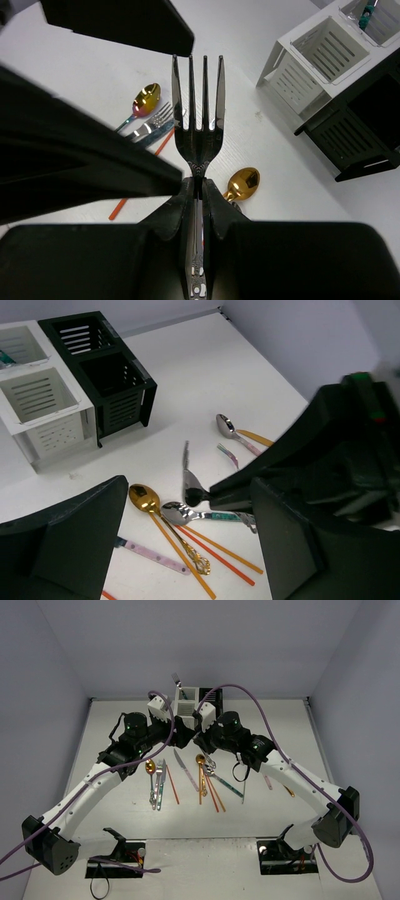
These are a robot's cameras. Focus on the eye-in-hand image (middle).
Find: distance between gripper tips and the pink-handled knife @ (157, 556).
297mm.
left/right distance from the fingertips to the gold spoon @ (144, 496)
Left: 88mm.
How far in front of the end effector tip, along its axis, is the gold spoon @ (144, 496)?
131mm.
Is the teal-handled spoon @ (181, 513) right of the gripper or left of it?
Left.
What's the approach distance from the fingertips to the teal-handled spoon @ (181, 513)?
109mm.
